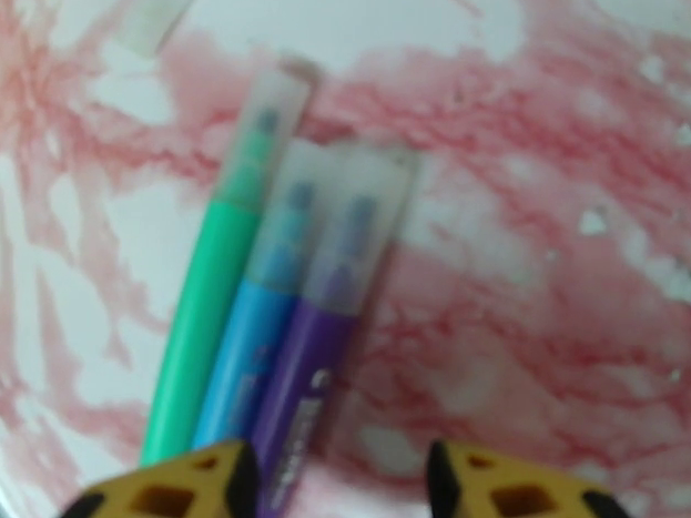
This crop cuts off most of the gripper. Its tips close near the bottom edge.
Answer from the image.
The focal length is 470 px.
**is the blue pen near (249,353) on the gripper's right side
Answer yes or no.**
No

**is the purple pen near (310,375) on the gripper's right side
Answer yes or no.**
No

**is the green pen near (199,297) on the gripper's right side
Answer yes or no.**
No

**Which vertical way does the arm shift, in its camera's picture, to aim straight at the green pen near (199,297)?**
The gripper, to aim squarely at the green pen near (199,297), must move in the image up.

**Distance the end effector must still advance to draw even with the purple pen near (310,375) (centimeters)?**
The remaining forward travel before the fingers are even with the purple pen near (310,375) is 2.1 centimeters.

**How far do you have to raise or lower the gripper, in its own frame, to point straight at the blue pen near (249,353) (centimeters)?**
To line the gripper up with the blue pen near (249,353) in its own frame, it must move 1.0 centimeters up.

